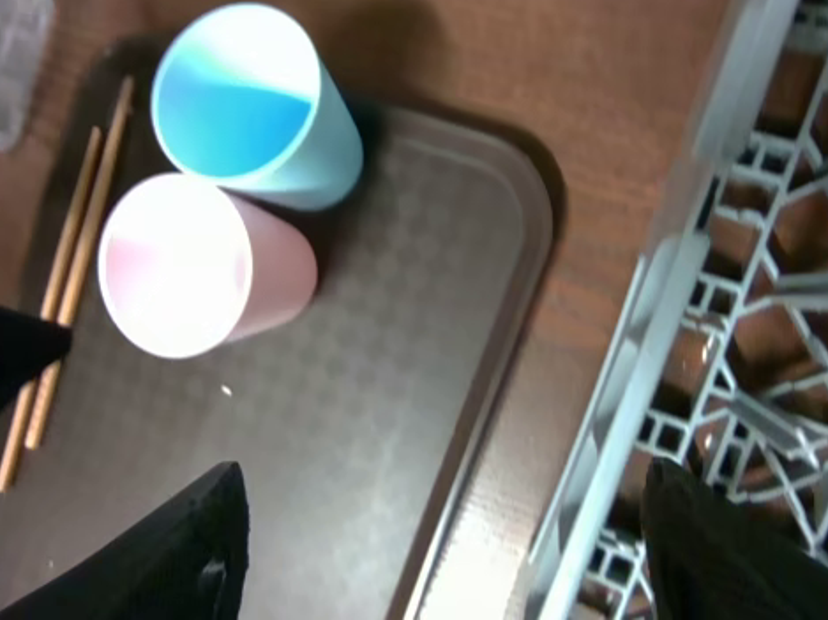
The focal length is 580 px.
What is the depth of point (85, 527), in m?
0.354
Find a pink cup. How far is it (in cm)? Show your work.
Position in the image: (170, 269)
Endpoints: (160, 356), (239, 199)
Size in the image = √((239 − 160)² + (356 − 199)²) = 176 px
True size ≈ 7.6 cm
Distance from the camera = focal length × true size / size in the image = 580 × 7.6 / 176 = 25.0 cm
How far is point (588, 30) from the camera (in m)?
0.289
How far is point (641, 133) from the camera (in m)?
0.283
